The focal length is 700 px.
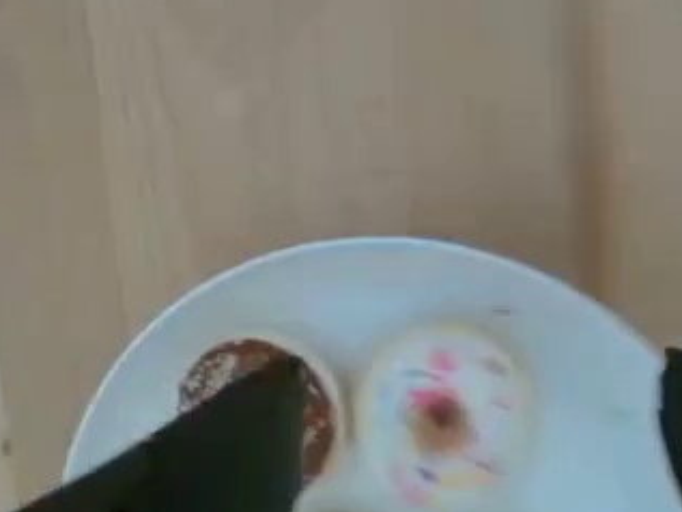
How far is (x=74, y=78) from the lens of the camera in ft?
0.72

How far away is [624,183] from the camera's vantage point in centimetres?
18.5

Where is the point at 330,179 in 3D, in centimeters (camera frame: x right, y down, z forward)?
(-0.3, -2.2, 20.4)

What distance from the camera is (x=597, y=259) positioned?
0.616 feet

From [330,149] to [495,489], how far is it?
113 millimetres

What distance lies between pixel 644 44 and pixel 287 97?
0.10 meters

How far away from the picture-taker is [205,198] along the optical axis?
0.700 ft

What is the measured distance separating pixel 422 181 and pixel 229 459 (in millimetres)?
134

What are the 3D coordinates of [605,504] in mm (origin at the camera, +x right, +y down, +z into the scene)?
(79, 74, 202)

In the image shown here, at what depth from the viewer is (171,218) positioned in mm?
216

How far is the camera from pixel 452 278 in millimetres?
196

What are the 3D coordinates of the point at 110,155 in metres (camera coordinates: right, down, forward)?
(-0.069, -0.030, 0.219)

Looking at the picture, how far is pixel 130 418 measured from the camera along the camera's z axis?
0.22m

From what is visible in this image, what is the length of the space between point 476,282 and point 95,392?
123 millimetres

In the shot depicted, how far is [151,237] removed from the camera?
8.55 inches

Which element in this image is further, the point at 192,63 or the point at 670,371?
the point at 192,63

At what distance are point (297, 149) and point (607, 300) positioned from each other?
0.10 meters

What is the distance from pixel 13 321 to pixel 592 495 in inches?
7.35

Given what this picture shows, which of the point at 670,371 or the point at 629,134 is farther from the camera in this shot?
the point at 629,134

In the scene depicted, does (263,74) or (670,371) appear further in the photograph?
(263,74)

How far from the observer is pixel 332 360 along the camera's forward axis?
209 mm
